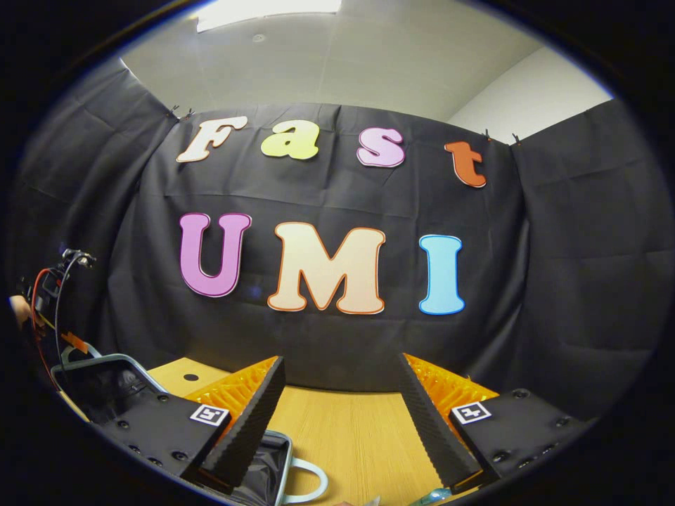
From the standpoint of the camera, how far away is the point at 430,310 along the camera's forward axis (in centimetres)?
69.3

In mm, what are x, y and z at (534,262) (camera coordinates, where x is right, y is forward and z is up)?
(884, 731, -40)

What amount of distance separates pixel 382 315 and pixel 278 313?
0.326 meters

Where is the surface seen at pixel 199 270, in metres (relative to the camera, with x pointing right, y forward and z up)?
(-0.454, 0.641, -0.063)

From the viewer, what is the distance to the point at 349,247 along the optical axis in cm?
72.0

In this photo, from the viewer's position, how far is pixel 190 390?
1.445ft

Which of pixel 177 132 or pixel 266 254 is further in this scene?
pixel 177 132

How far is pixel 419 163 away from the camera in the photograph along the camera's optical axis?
2.686 feet

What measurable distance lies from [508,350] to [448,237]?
68.0 cm

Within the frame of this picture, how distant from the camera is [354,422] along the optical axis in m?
0.461

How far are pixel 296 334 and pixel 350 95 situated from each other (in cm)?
250.7

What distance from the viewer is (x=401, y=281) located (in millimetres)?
712

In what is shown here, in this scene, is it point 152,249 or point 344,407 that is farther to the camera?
point 152,249

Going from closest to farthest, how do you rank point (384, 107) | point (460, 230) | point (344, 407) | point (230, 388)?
1. point (230, 388)
2. point (344, 407)
3. point (460, 230)
4. point (384, 107)

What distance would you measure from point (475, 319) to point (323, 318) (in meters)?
0.564

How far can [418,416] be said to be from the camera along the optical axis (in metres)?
0.084

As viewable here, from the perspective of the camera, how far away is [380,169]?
80.3 centimetres

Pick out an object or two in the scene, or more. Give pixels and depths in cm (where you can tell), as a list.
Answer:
- white loop handle (308,478)
- suitcase (103,377)
- table (349,428): 43.3 cm
